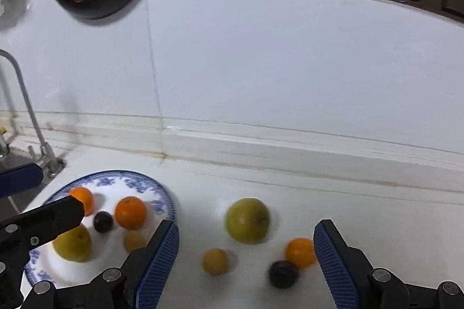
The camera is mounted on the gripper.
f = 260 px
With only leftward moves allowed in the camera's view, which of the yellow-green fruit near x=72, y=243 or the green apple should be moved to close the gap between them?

the green apple

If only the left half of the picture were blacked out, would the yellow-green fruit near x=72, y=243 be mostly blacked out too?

yes

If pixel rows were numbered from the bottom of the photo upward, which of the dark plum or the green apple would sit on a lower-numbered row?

the dark plum

